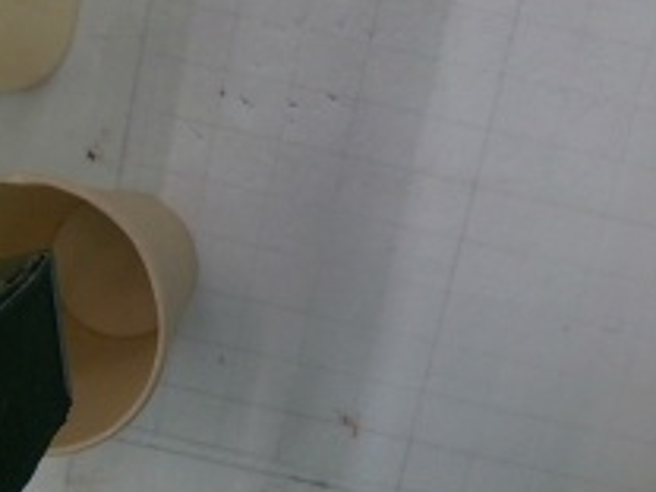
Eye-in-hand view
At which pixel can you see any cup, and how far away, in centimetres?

(115, 282), 25.0 centimetres

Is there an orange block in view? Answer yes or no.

no

